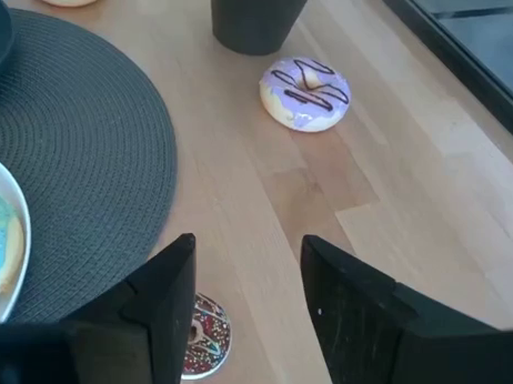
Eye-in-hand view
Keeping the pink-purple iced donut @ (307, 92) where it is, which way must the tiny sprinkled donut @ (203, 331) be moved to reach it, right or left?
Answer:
Right
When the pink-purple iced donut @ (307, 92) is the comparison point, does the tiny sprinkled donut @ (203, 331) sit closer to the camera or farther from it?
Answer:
Closer
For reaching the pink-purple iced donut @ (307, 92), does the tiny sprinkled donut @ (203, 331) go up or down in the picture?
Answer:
Up
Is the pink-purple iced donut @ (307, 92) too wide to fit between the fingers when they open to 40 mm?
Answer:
Yes
